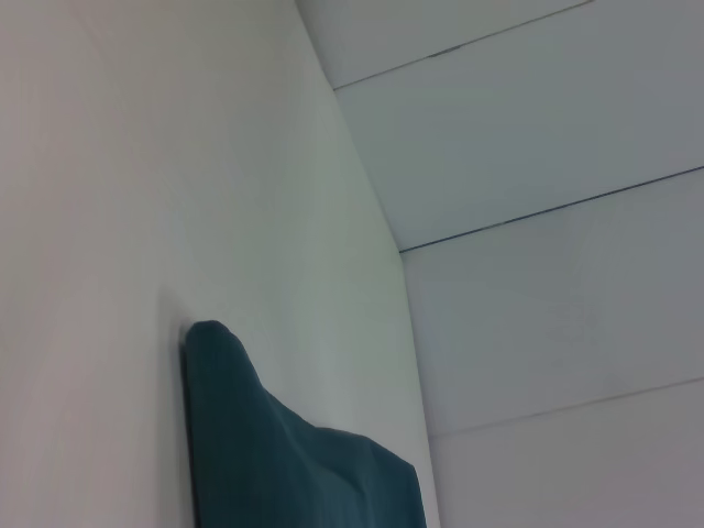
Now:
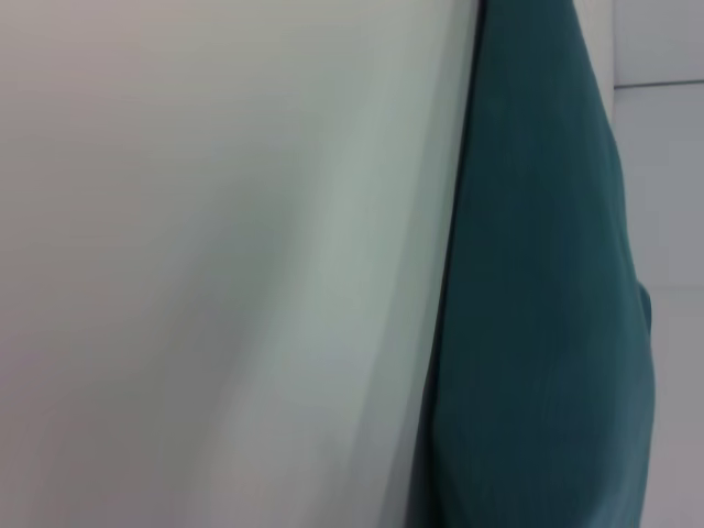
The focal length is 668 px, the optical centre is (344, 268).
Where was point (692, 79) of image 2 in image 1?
[459, 233]
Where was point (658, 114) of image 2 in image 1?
[440, 268]
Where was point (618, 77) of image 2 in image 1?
[400, 243]
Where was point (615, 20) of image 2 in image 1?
[380, 202]
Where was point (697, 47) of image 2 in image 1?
[453, 209]
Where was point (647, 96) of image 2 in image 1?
[427, 253]
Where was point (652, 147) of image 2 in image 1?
[443, 298]
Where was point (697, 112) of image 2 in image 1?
[470, 260]
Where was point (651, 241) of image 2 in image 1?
[463, 384]
